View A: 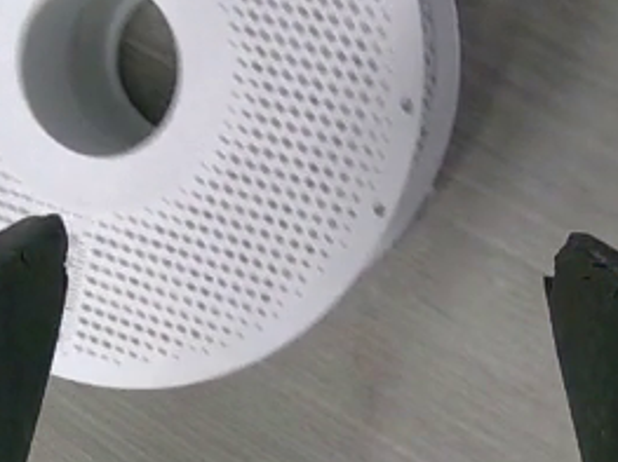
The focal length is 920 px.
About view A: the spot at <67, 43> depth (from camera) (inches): 12.0
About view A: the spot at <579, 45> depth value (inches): 11.5
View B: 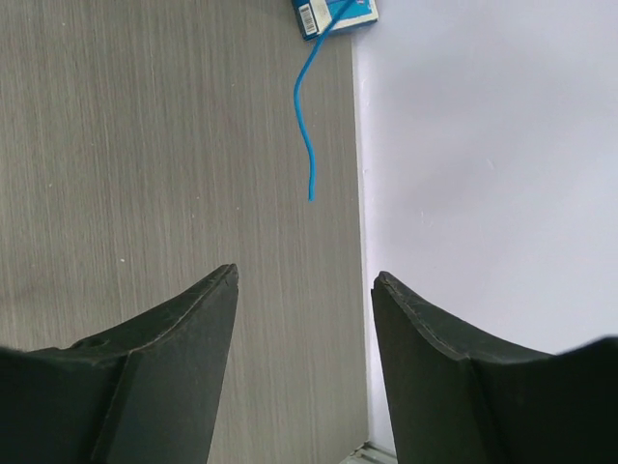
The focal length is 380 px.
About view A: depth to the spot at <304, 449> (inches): 13.9
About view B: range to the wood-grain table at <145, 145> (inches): 15.3
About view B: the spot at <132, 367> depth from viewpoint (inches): 2.5
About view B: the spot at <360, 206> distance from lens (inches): 27.0
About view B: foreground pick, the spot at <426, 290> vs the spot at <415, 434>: spot at <415, 434>
